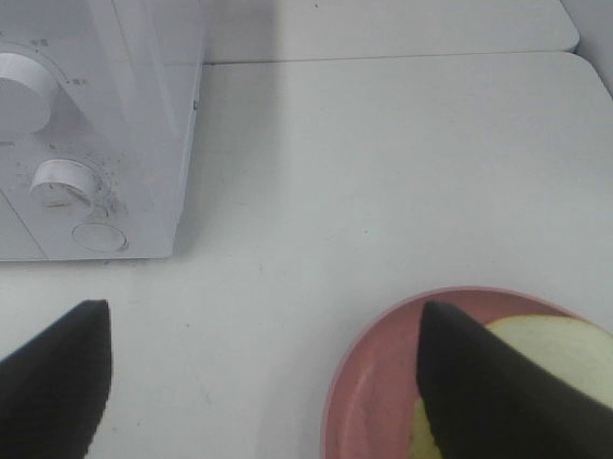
For pointing at the sandwich at [559, 354], the required shift in the wrist image is down.
The lateral shift required before the jaws line up with the sandwich at [559, 354] is 0.166 m right.
Aiming the tool tip at the pink plate at [364, 403] without moving forward requires 0.064 m right and 0.165 m down.
The approach depth from the fingertips to the pink plate at [364, 403] is about 0.165 m.
In the pointing direction, the distance still to close between the jaws and the sandwich at [559, 354] is 0.148 m.
